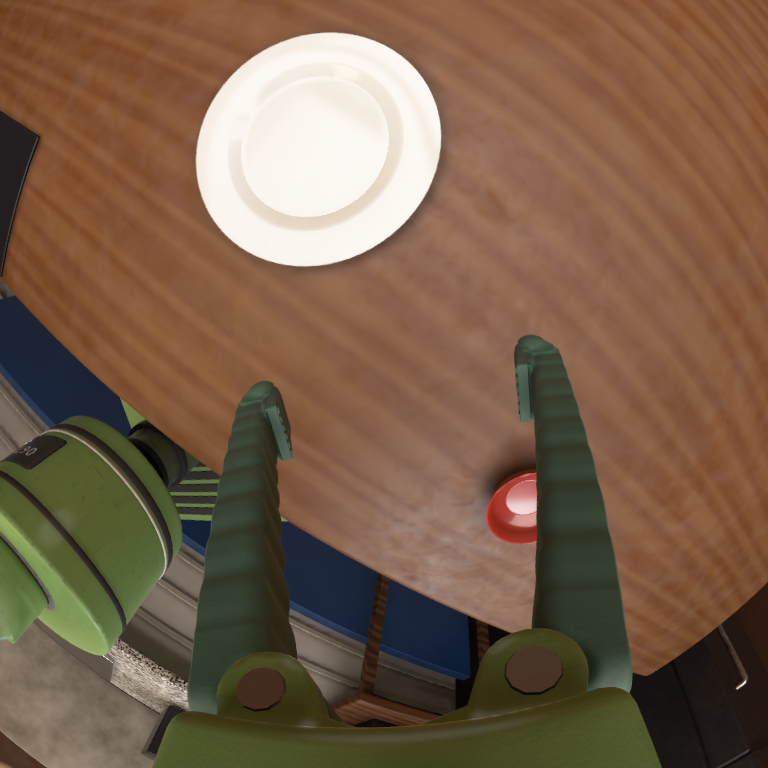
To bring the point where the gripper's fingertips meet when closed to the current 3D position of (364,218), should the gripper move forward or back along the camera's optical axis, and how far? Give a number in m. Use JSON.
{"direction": "forward", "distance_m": 0.142}

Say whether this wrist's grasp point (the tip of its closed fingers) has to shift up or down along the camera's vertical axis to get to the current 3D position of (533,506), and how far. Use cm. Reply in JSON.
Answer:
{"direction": "down", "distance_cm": 16.5}

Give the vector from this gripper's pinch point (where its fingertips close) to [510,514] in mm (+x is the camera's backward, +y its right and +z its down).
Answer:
(-257, 165, 176)

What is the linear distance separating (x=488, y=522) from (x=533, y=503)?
7.2 centimetres

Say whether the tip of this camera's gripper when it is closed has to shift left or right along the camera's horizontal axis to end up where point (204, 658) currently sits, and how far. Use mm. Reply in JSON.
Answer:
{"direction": "left", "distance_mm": 46}

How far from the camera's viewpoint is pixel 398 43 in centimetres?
31.1

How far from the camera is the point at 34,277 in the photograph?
455 millimetres

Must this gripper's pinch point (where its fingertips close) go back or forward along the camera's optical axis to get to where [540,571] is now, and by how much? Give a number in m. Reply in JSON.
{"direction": "back", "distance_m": 0.162}

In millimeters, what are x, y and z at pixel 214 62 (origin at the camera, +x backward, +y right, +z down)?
(-329, -211, -400)

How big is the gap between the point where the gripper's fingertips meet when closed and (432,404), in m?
0.23

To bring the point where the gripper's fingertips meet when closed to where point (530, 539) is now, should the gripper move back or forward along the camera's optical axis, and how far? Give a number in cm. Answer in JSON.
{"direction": "forward", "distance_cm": 24.2}

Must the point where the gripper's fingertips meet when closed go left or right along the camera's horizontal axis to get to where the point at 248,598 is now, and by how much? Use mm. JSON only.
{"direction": "left", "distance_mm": 40}

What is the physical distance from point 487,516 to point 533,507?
0.249 feet

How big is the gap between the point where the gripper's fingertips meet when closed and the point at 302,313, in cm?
24.1

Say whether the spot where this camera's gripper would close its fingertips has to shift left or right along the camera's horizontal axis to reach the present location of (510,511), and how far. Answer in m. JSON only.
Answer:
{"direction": "right", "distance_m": 0.164}

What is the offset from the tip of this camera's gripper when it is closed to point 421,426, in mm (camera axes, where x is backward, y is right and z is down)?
(-234, 37, 49)

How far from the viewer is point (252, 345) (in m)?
0.45

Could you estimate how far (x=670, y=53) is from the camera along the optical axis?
0.844ft

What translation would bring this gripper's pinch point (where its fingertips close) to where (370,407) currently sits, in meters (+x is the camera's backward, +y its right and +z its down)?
(-0.232, -0.025, 0.026)

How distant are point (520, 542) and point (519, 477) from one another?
0.368ft
